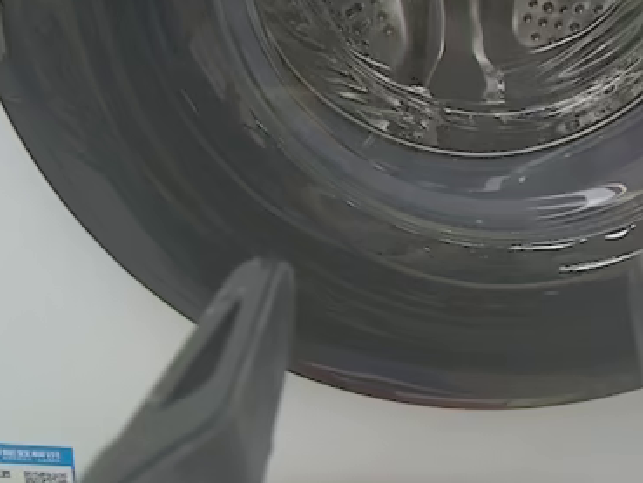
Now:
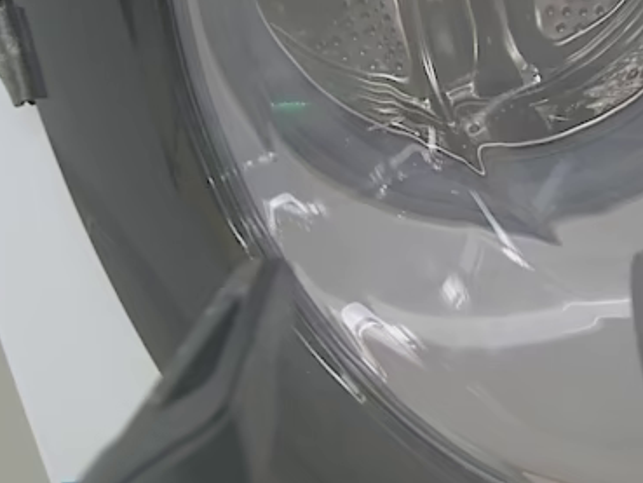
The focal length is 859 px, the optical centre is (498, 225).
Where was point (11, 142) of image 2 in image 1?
out of view
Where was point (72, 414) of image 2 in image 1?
out of view
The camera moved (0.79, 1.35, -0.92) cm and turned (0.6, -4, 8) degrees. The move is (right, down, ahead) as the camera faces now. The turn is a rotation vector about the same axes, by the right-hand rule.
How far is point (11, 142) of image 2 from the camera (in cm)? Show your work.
Match in image 1: out of view, so can't triangulate
Depth ≈ 42.5 cm
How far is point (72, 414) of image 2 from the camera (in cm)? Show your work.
Match in image 1: out of view, so can't triangulate
Depth ≈ 52.4 cm
